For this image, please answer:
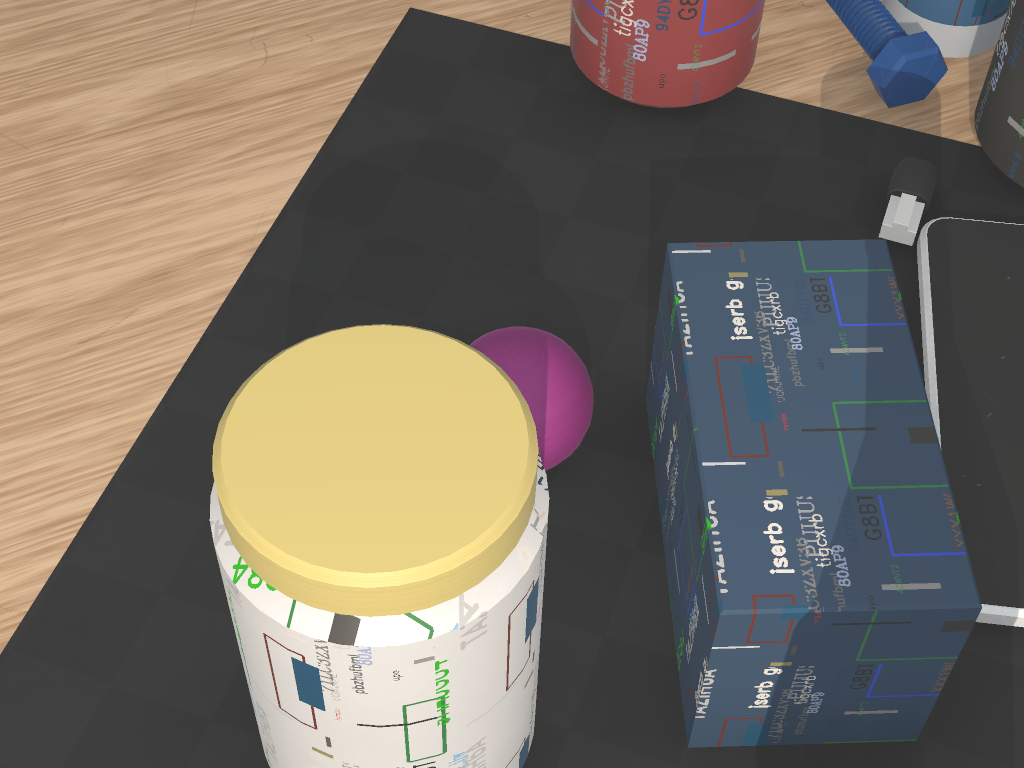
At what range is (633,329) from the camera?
1.660ft

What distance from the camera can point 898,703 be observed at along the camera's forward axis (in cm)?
39.9

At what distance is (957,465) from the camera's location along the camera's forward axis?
464 millimetres

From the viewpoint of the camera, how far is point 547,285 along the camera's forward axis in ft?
1.70

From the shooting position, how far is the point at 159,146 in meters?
0.56

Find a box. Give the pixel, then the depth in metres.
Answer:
(801, 497), 0.380 metres

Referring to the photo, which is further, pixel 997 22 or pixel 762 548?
pixel 997 22

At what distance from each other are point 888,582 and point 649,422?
128 millimetres

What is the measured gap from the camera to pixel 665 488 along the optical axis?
1.467ft

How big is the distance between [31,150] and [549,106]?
18.6 cm

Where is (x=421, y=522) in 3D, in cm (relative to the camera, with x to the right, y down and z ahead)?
(-1.8, 2.7, 30.7)

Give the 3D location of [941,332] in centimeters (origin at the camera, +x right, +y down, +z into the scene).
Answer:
(13.6, -1.6, 49.7)

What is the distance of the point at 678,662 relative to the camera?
0.43 metres

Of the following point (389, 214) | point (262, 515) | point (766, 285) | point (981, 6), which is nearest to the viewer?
point (262, 515)

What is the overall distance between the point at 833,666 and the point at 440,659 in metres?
0.11

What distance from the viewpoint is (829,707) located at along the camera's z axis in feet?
1.31

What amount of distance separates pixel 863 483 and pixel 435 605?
0.413ft

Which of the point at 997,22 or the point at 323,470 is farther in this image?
the point at 997,22
